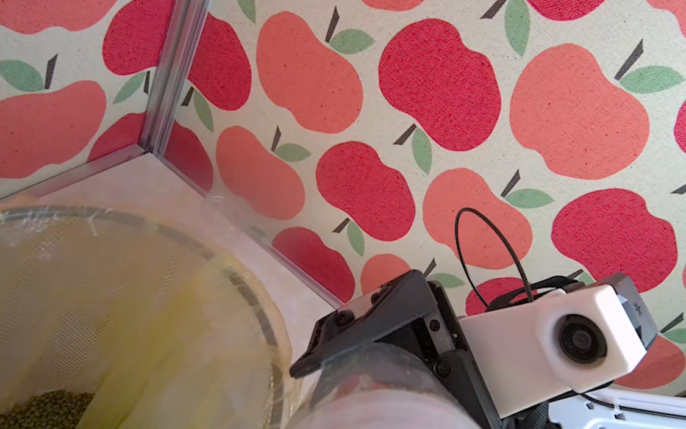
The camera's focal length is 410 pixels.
Question: Estimate depth: the spot at pixel (384, 74). I need it in cm.
Answer: around 61.2 centimeters

Question: Estimate depth: the spot at pixel (354, 261). I need it in cm.
Answer: around 77.2 centimeters

Question: Estimate depth: the spot at pixel (577, 100). I need it in cm.
Answer: around 52.1 centimeters

Question: Estimate depth: the spot at pixel (44, 129). I need it in cm.
Answer: around 60.8 centimeters

Question: Estimate depth: the spot at pixel (564, 350). I need it in cm.
Answer: around 17.9 centimeters

Question: Estimate depth: the spot at pixel (282, 285). I need it in cm.
Answer: around 72.2 centimeters

Question: Guess how far the spot at pixel (266, 402) is from the lens. I need it in cm.
Answer: around 28.7 centimeters

